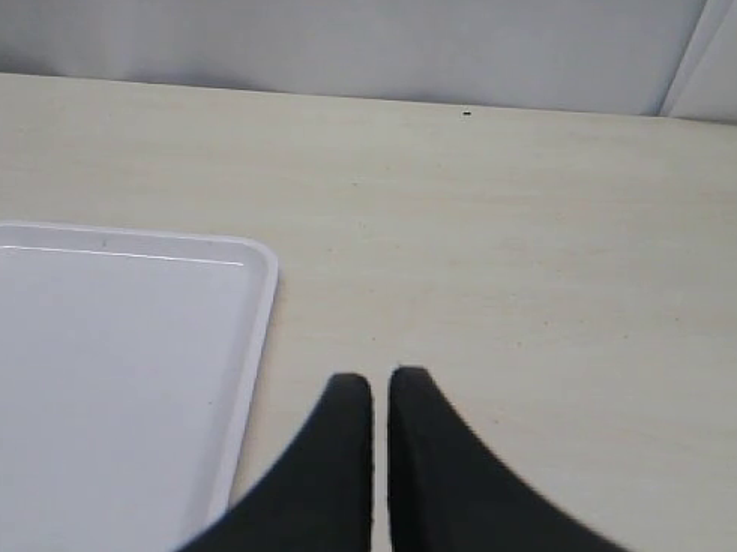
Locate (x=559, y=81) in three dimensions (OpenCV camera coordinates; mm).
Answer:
(163, -167, 636)

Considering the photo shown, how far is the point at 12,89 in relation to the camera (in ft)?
2.089

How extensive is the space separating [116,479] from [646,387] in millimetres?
267

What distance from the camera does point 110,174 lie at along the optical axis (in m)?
0.533

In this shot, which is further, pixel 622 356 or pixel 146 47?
pixel 146 47

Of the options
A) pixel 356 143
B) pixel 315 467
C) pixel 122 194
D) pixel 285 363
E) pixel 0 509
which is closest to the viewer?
pixel 315 467

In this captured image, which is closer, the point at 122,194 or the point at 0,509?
the point at 0,509

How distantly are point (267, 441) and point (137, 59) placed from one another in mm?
436

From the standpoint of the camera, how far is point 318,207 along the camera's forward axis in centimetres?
51.6

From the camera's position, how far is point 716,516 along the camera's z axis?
0.336 m

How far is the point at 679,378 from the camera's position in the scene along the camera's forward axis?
0.403m

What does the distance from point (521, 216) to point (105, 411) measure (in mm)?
306

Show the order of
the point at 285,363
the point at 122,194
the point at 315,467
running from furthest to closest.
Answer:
the point at 122,194
the point at 285,363
the point at 315,467

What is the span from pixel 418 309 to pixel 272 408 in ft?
0.365

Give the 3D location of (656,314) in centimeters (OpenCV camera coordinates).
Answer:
(17.0, 2.2, 44.5)

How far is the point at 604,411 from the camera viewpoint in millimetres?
380

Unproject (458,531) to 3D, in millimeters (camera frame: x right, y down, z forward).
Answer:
(8, 24, 70)

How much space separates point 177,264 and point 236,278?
0.039 m

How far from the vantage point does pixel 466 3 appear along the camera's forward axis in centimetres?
59.4

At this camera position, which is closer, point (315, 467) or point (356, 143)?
point (315, 467)

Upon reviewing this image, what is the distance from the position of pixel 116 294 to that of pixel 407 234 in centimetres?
19.0

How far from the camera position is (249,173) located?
0.548 metres

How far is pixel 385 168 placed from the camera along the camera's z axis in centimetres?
56.5
